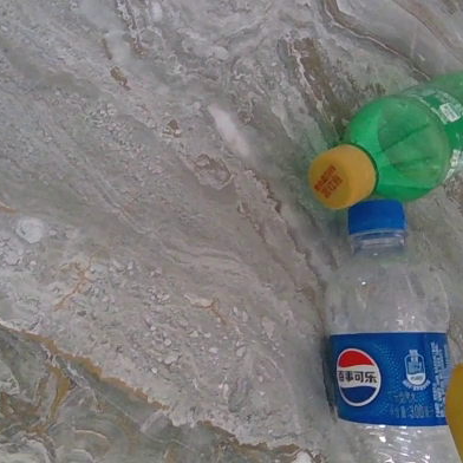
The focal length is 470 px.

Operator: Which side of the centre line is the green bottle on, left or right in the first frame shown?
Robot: right
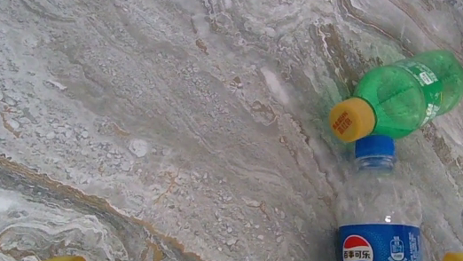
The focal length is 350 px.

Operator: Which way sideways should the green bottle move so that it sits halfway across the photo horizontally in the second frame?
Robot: left
